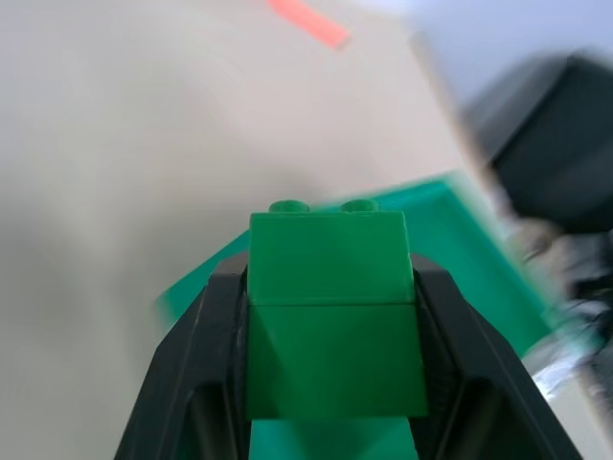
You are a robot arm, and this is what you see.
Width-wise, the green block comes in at 2.0cm.
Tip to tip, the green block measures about 3.1cm.
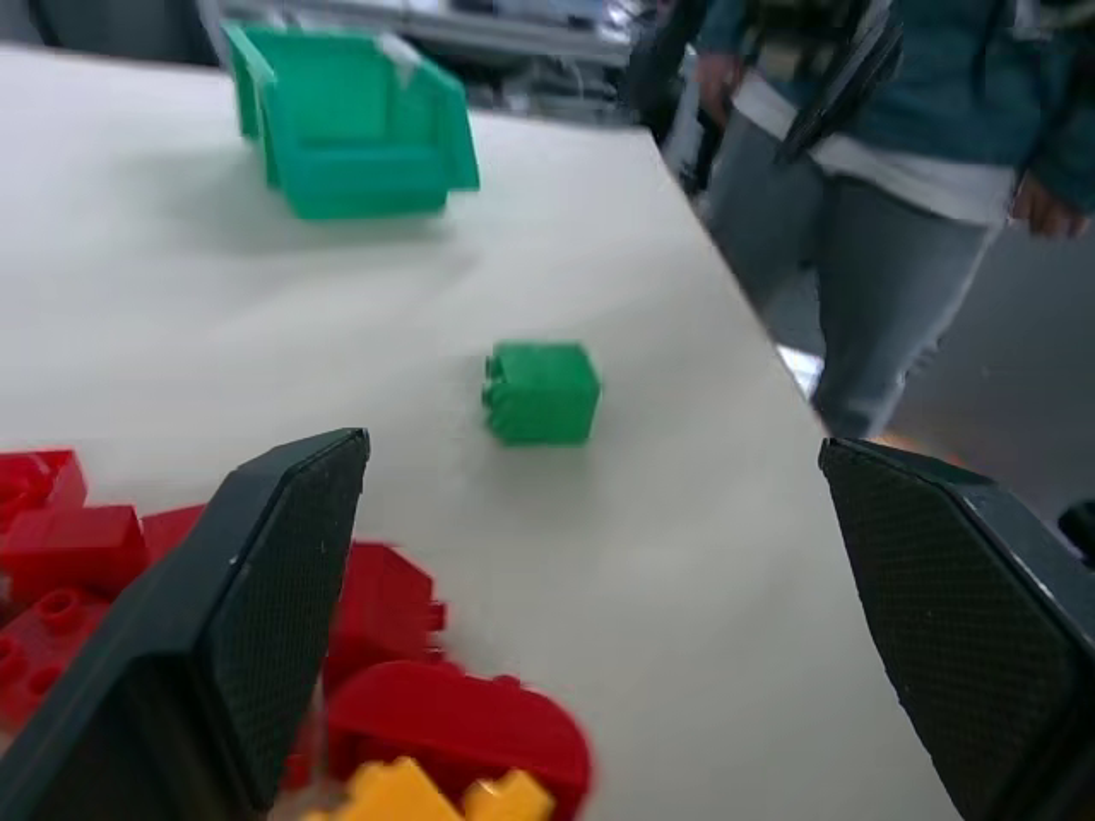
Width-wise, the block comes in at 4.8cm.
